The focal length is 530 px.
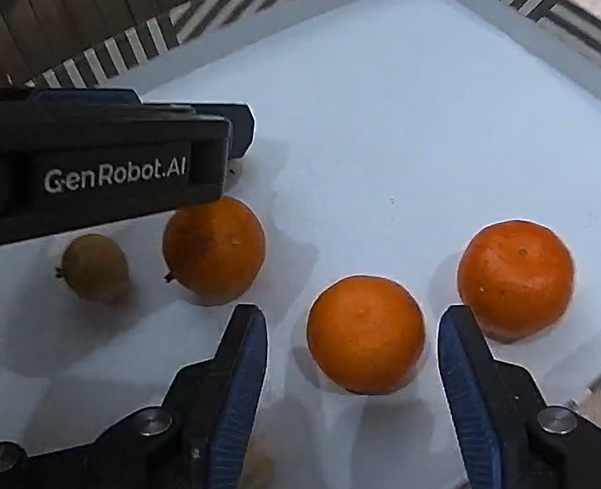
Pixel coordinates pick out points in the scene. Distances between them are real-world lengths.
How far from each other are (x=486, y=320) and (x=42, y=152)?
11.6 centimetres

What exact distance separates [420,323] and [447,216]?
0.175 ft

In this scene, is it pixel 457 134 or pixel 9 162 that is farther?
pixel 457 134

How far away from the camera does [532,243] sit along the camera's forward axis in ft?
0.434

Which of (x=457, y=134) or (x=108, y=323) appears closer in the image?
(x=108, y=323)

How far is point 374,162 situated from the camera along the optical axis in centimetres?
19.5

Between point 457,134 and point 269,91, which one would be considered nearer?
point 457,134

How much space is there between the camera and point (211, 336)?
0.166 metres

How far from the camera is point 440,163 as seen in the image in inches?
7.44

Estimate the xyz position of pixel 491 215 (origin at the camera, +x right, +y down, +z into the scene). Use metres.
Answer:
(0.066, -0.009, 0.172)

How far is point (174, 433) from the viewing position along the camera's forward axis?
0.262 ft

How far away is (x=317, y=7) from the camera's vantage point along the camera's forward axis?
0.253 m

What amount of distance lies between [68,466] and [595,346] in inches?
5.57

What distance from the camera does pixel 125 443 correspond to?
0.249ft

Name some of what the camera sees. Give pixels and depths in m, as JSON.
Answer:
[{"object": "longan", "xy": [95, 267], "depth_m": 0.166}, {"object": "mandarin", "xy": [366, 334], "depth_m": 0.131}]

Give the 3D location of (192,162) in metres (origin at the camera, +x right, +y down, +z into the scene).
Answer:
(-0.023, -0.017, 0.107)

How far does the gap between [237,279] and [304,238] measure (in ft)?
0.108

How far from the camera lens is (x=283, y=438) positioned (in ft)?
0.471
